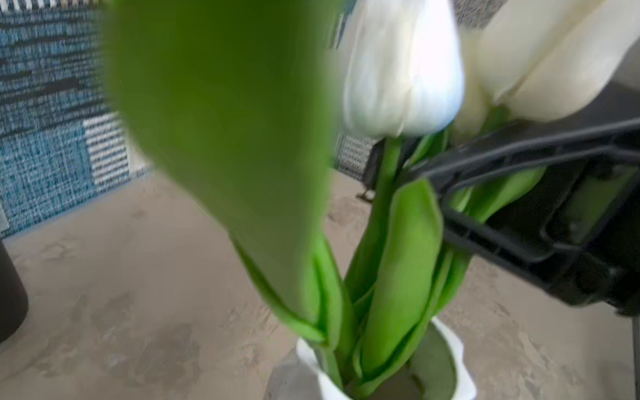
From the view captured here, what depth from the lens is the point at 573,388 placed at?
1.592ft

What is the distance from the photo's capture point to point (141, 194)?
0.572m

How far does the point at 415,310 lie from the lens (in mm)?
133

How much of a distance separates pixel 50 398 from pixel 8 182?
11.82 inches

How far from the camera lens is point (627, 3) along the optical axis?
103mm

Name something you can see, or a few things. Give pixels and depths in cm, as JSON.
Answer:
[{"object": "white tulips", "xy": [402, 53], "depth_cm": 10.3}]

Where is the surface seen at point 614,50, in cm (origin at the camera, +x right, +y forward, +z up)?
(6.7, 10.8, 3.2)

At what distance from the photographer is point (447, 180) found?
124 millimetres

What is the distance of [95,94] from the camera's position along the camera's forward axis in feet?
1.694

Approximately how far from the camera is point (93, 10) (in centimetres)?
47.4

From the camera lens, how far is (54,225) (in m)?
0.471

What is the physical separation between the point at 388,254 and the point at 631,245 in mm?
89

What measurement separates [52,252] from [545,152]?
1.723 ft

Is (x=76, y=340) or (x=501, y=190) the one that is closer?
(x=501, y=190)

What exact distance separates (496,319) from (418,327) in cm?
45.9

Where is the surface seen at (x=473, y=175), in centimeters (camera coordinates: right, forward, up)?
(4.4, 12.7, 0.6)

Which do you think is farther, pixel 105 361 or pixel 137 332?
pixel 137 332

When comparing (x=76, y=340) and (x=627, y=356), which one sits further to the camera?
(x=627, y=356)
